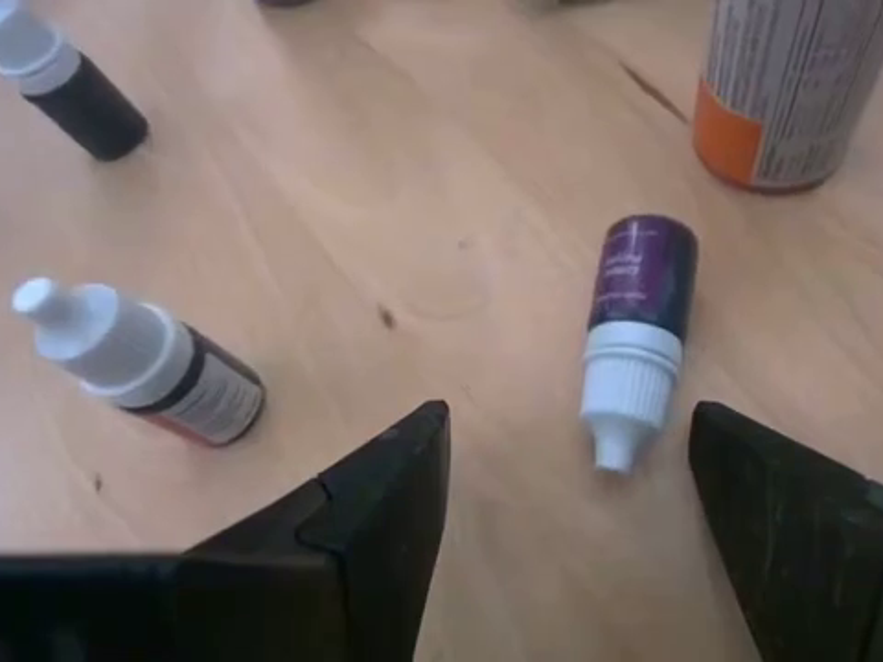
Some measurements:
(1) Are my finger tips less than 40 millimetres off from the white cap?
Solution: no
(2) from the fingertips, is the tiny purple bottle seen at [633, 335] under 32 millimetres away
Solution: yes
(3) How much reach is still needed along the approach axis to get level with the orange-bottomed bottle seen at [790, 85]?
Solution: 19 millimetres
(4) Is the orange-bottomed bottle seen at [790, 85] on the gripper's right or left side?
Solution: right
